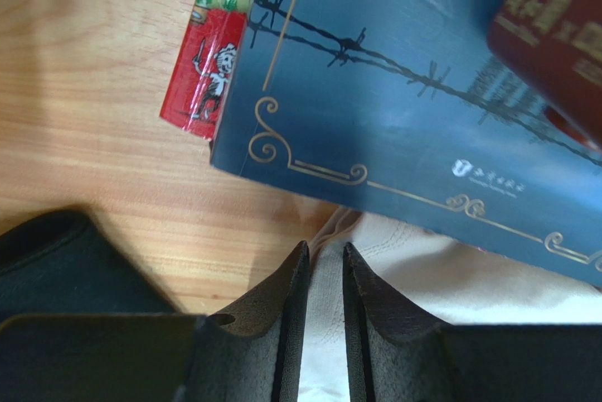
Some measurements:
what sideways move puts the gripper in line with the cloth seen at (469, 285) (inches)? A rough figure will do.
right 2 inches
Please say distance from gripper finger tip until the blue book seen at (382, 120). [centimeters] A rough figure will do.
7 centimeters
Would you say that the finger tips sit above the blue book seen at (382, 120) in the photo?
no
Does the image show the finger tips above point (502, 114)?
no
